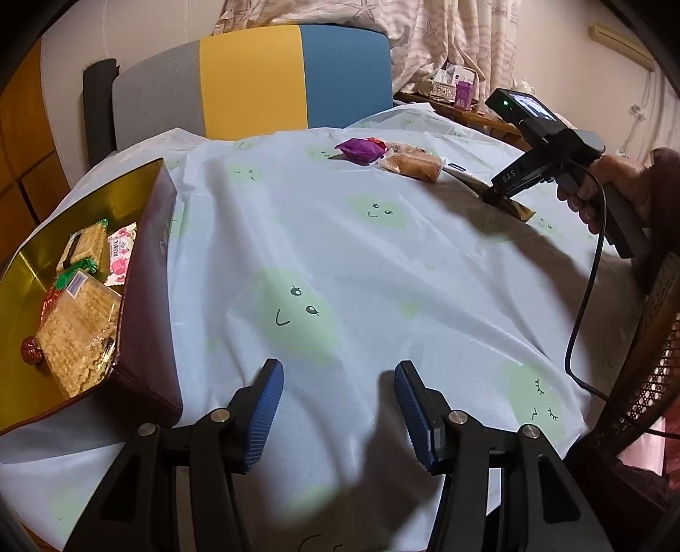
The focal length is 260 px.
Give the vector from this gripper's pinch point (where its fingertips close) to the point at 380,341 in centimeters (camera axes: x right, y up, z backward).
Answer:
(2.3, 1.0, -0.8)

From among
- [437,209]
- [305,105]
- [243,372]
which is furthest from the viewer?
[305,105]

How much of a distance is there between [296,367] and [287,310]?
0.035 meters

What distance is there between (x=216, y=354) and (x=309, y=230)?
0.388ft

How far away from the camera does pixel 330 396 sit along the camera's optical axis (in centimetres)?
11.6

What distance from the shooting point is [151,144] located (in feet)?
1.638

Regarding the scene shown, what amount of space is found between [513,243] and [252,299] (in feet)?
0.795

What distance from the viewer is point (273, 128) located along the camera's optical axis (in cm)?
78.5

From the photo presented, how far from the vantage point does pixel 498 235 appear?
0.221 metres

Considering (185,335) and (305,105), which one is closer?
(185,335)

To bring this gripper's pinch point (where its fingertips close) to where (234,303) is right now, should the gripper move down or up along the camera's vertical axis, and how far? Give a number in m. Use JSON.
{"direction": "up", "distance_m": 0.030}

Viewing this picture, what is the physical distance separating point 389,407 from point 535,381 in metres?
0.099

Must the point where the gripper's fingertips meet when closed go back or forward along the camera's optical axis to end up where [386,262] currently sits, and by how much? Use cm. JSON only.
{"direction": "forward", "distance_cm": 5.0}

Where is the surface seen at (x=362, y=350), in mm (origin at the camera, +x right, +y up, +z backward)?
(13, -29, -134)

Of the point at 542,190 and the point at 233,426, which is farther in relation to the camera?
the point at 542,190

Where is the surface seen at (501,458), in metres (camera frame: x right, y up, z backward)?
(0.053, -0.053, -0.059)

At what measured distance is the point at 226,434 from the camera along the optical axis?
2.74 inches

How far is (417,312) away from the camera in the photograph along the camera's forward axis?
15.2 cm

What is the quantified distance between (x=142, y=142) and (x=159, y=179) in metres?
0.719

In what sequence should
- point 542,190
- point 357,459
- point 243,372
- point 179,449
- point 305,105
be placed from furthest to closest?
point 305,105 > point 542,190 > point 243,372 > point 357,459 > point 179,449

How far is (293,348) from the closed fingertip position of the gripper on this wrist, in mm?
24

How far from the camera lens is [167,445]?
0.198 ft

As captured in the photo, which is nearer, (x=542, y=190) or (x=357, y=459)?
(x=357, y=459)

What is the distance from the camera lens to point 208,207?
22.3 cm

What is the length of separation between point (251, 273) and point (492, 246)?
0.677 ft

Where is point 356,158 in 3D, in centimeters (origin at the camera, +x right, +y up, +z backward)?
(2.5, 18.1, -31.1)

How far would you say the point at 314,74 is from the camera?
0.691 m
